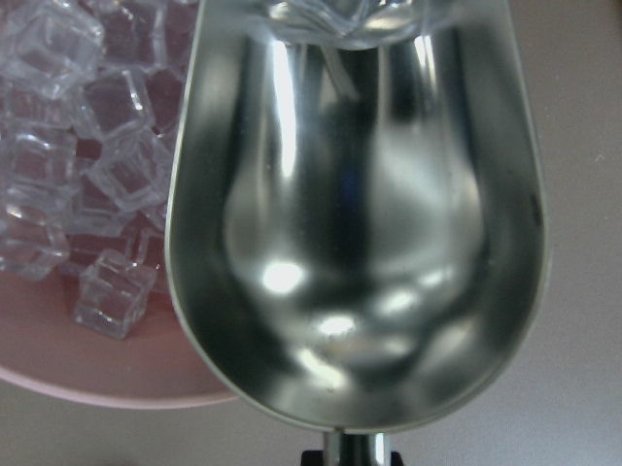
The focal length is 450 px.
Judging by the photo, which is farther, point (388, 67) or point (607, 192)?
point (607, 192)

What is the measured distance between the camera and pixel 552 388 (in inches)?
10.76

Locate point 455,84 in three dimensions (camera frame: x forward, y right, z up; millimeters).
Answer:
(138, 44, 45)

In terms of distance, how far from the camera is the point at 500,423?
272 mm

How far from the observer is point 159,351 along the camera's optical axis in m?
0.168

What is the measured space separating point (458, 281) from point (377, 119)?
5.5cm

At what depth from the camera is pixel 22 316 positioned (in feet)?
0.525

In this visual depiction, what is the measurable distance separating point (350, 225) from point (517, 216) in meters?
0.050

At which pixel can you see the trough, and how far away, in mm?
[355, 242], 135 mm

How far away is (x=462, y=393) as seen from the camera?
0.119 meters

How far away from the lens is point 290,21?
0.138m

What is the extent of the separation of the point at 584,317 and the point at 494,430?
3.43 inches

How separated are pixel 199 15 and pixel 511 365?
0.817ft

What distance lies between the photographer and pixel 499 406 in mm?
270

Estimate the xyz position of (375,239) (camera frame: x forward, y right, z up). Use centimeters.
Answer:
(13.5, 1.9, -0.2)

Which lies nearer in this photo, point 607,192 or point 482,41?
point 482,41

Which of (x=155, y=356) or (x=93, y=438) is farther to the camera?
(x=93, y=438)

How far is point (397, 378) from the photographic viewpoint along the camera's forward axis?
0.398 feet
